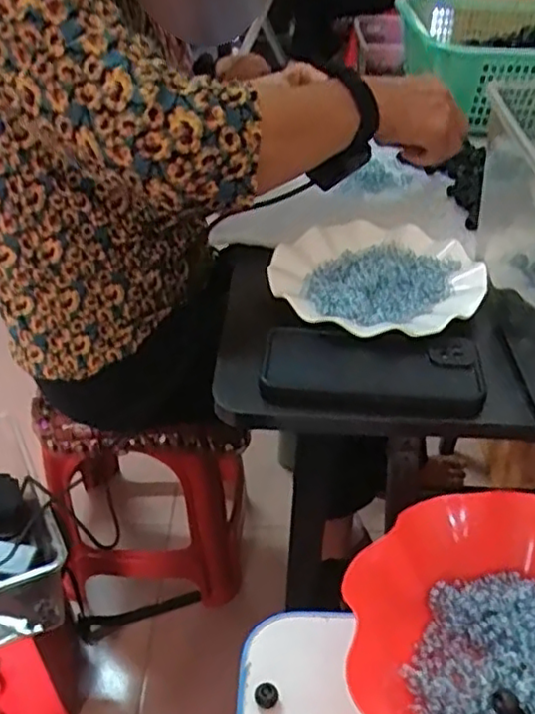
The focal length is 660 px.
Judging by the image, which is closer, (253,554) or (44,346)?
(44,346)

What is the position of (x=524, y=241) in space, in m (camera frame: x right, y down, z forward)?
(0.232, -0.099, 0.637)

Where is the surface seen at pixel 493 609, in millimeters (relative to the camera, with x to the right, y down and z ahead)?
(154, 172, 432)

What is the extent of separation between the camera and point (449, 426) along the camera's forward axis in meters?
0.49

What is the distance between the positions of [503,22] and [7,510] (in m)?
1.05

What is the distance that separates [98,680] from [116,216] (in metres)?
0.78

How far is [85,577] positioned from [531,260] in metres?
0.89

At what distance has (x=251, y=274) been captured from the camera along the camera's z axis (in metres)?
0.61

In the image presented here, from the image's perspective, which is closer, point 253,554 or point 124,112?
point 124,112

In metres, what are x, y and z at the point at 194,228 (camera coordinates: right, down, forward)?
(-0.095, -0.156, 0.877)

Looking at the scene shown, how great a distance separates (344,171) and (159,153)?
0.23m

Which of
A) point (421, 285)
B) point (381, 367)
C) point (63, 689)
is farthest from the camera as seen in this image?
point (63, 689)

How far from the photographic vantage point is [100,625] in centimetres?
113.8

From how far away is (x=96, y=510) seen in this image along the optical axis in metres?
1.42

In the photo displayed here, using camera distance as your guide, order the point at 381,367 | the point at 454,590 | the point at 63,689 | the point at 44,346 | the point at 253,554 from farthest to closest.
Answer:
the point at 253,554 → the point at 63,689 → the point at 44,346 → the point at 381,367 → the point at 454,590

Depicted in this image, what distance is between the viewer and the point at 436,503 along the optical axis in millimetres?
462

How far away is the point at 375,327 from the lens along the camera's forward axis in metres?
0.54

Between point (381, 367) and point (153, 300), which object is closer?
point (381, 367)

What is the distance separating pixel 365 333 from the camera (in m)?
0.54

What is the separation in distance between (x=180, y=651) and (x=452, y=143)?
89.7 centimetres

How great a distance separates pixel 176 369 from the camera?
2.958 feet

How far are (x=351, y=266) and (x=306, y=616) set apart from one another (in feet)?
1.03

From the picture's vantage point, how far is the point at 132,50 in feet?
1.84
